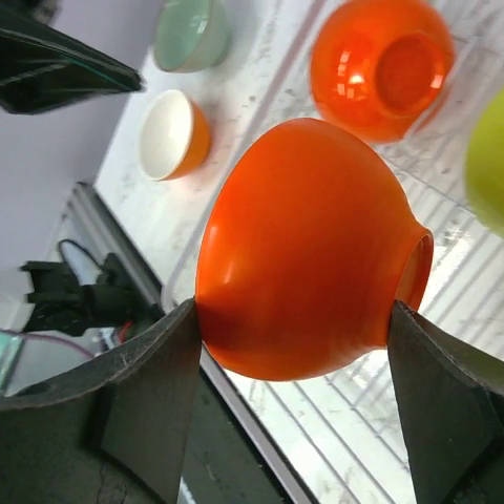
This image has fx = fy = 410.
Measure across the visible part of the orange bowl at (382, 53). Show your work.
Actual size ≈ 9.8 cm
Edges: (320, 31), (438, 94)
Size in the image = √((438 − 320)² + (94 − 31)²) = 134 px
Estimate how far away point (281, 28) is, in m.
0.483
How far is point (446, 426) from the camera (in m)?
0.087
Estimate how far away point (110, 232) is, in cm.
68.2
